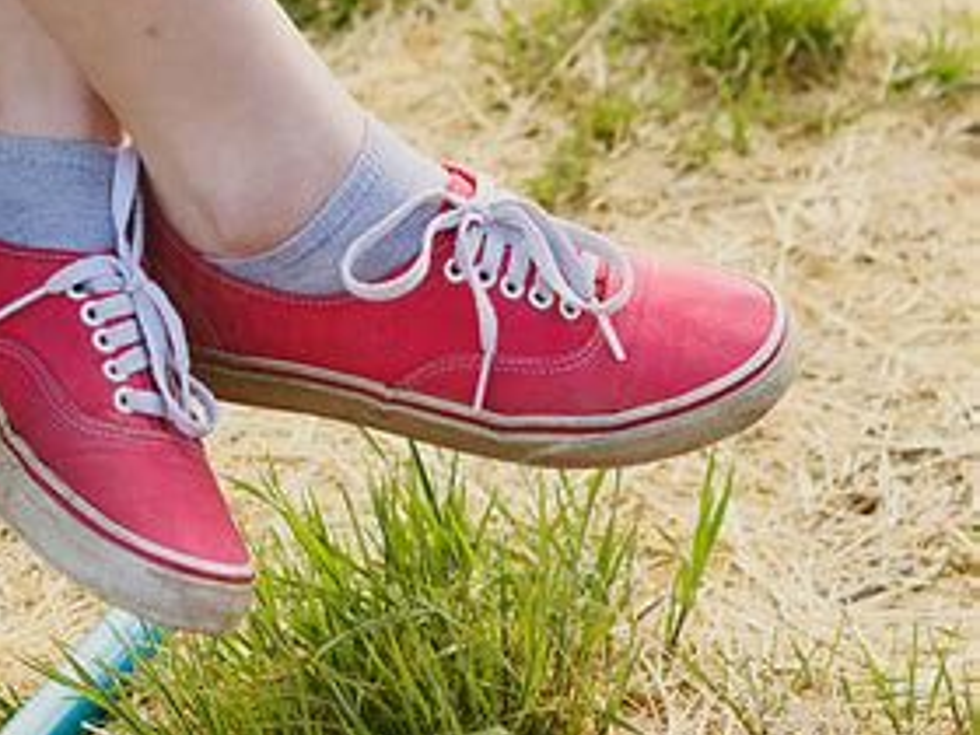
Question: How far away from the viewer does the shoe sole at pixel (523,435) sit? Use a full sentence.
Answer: The range from the camera to the shoe sole at pixel (523,435) is 181.6 centimetres.

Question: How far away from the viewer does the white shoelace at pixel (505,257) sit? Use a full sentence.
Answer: The range from the camera to the white shoelace at pixel (505,257) is 182.4 centimetres.

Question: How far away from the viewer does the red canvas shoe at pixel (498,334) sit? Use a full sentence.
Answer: The range from the camera to the red canvas shoe at pixel (498,334) is 180.9 centimetres.

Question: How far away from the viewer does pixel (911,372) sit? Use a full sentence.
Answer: The range from the camera to pixel (911,372) is 222.7 centimetres.

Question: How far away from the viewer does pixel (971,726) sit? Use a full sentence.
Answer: The range from the camera to pixel (971,726) is 188.2 centimetres.

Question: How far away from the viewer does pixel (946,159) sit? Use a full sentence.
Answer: The range from the camera to pixel (946,159) is 241.0 centimetres.

